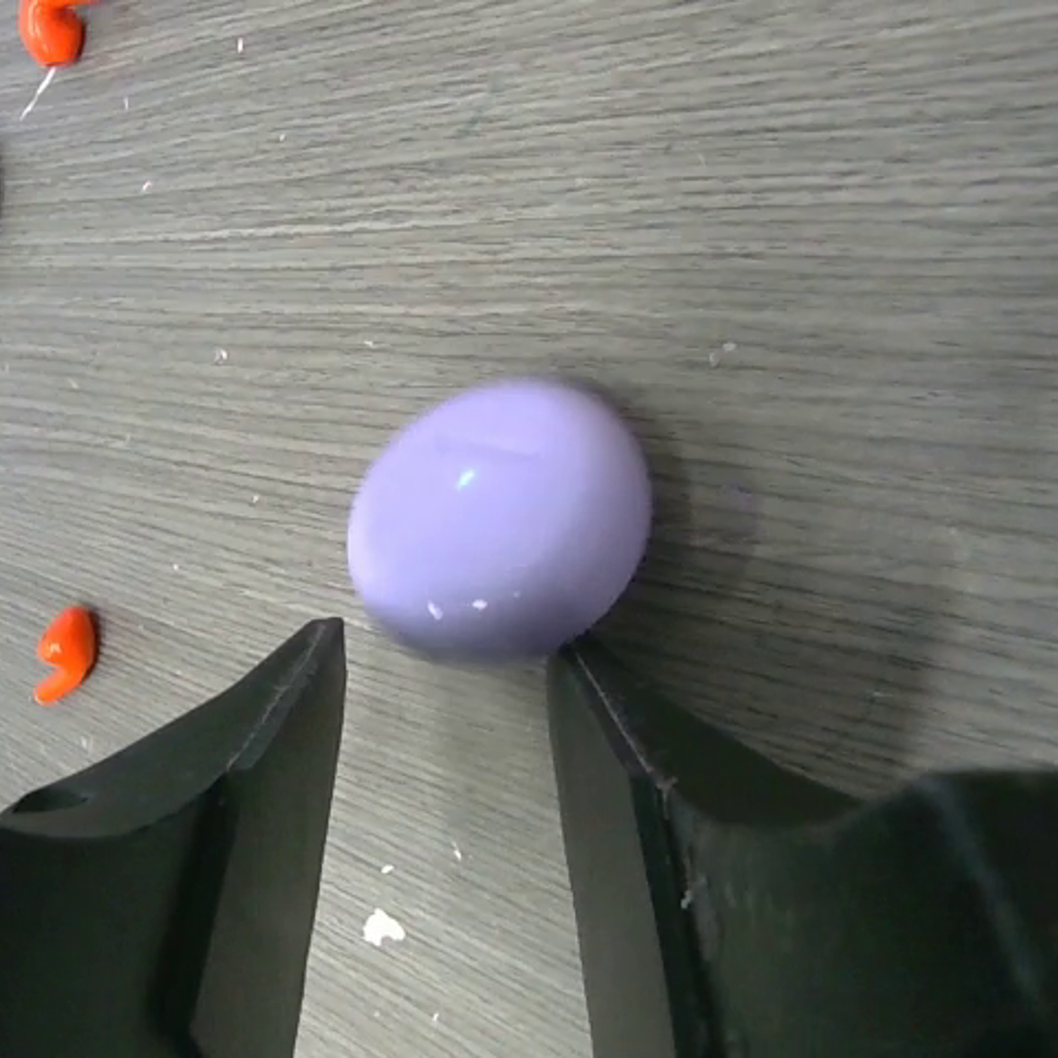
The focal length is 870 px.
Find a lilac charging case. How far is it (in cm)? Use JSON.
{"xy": [501, 512], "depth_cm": 12.4}
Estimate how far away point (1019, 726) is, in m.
0.11
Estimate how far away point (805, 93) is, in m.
0.13
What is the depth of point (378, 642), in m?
0.18
